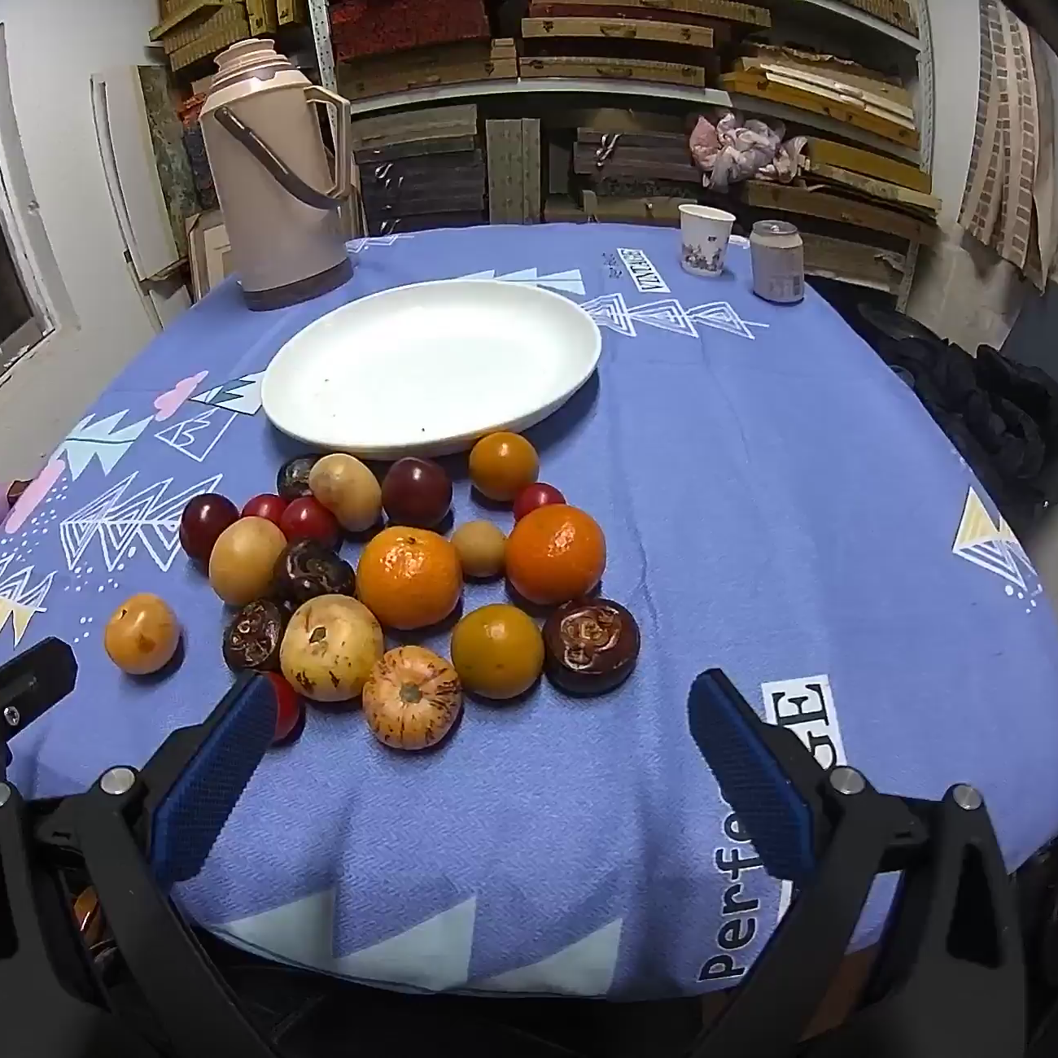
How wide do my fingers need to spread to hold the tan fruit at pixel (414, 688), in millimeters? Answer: roughly 36 mm
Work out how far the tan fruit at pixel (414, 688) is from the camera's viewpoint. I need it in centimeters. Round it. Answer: roughly 18 cm
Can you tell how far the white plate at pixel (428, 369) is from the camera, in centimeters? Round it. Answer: roughly 38 cm
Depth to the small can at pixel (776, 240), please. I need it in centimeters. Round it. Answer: roughly 41 cm
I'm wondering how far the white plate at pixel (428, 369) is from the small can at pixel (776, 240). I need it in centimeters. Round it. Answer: roughly 41 cm
